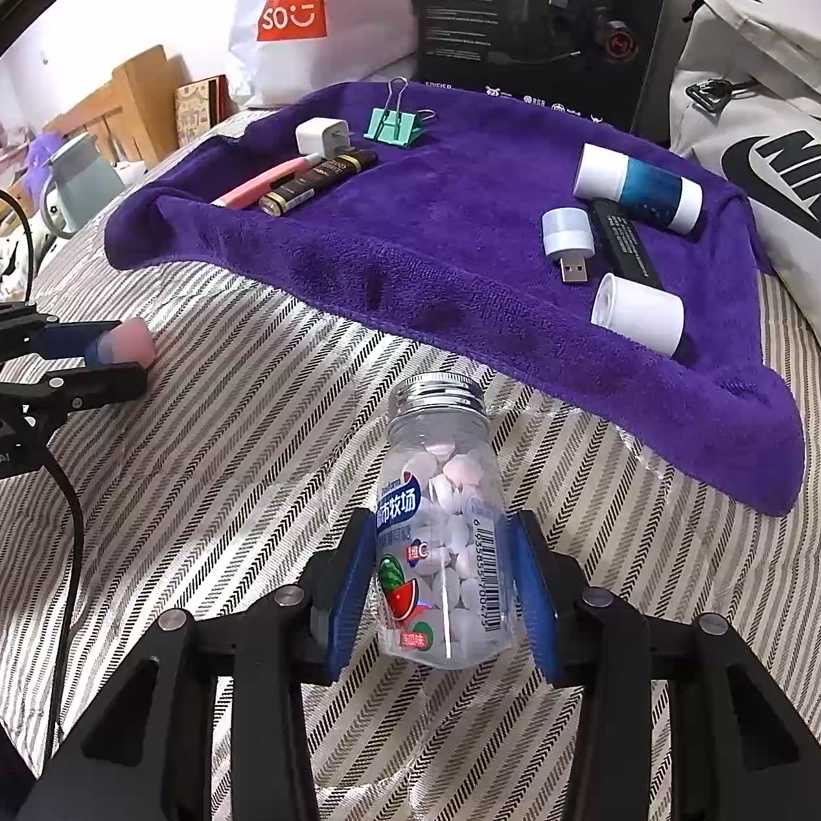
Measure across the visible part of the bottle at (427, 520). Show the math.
Real span ~ 3.3 cm
Endpoints: (377, 523), (505, 517)
Span in the image = sqrt((505 - 377)**2 + (523 - 517)**2) = 128 px
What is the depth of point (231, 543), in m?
0.121
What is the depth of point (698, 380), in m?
0.108
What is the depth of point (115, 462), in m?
0.133
